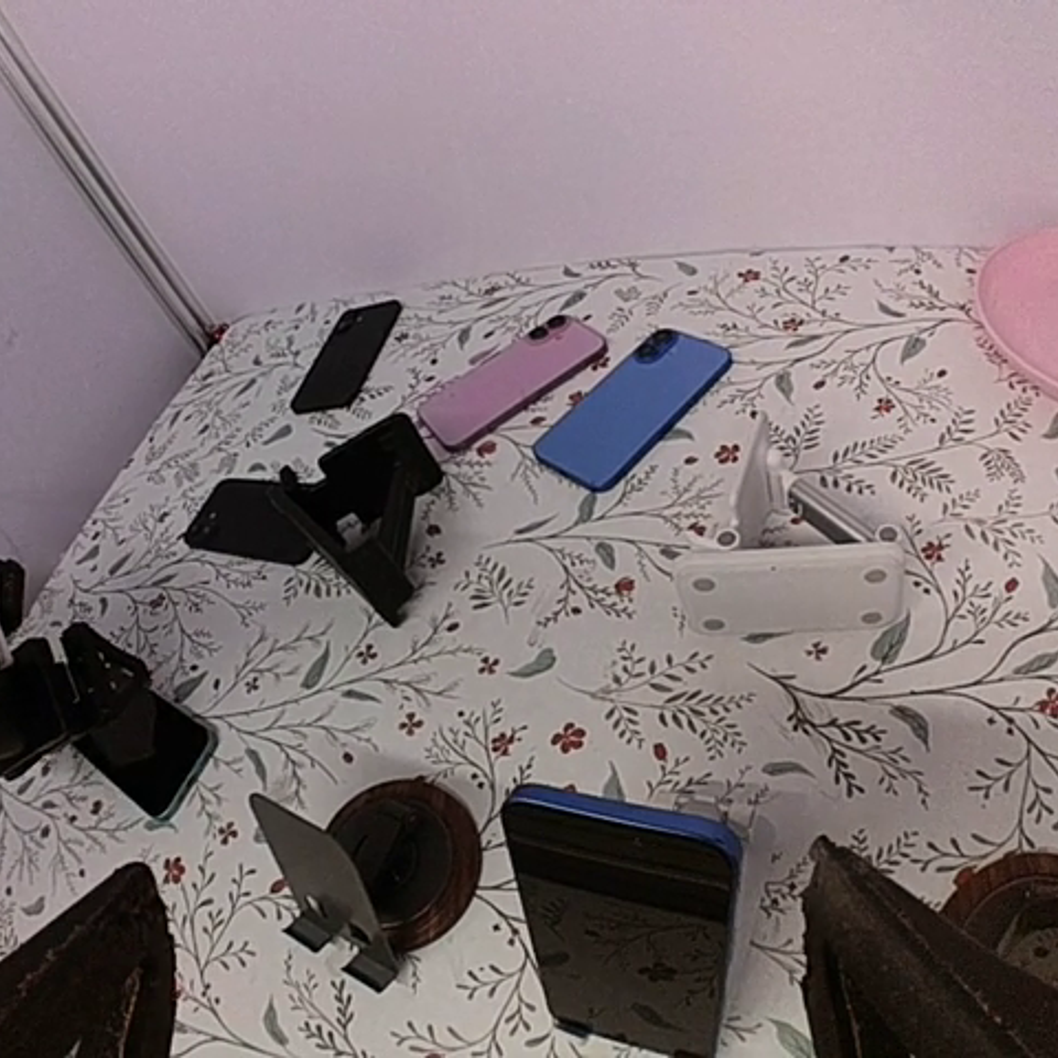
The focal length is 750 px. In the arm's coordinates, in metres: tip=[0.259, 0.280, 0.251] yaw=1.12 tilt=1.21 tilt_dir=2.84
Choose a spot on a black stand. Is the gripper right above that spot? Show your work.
Black stand: at (408, 858)
Where the gripper would land: (679, 1001)
Error right in the image ≈ -0.130 m
Error up in the image ≈ 0.088 m
Image right, in the arm's axes = (cos(yaw), sin(yaw)) = (cos(1.12), sin(1.12)) = (0.436, 0.900)
Image up, in the arm's axes = (-sin(yaw), cos(yaw)) = (-0.900, 0.436)
Move = error right × image right + error up × image up = -0.130 × (0.436, 0.900) + 0.088 × (-0.900, 0.436) = (-0.136, -0.079) m
Target = tip + move = (0.259, 0.280) + (-0.136, -0.079) = (0.123, 0.201) m
Distance to move = √((-0.136)² + (-0.079)²) = 0.157 m
Lined up (within 0.02 m)? 0.157 ≥ 0.02, so no
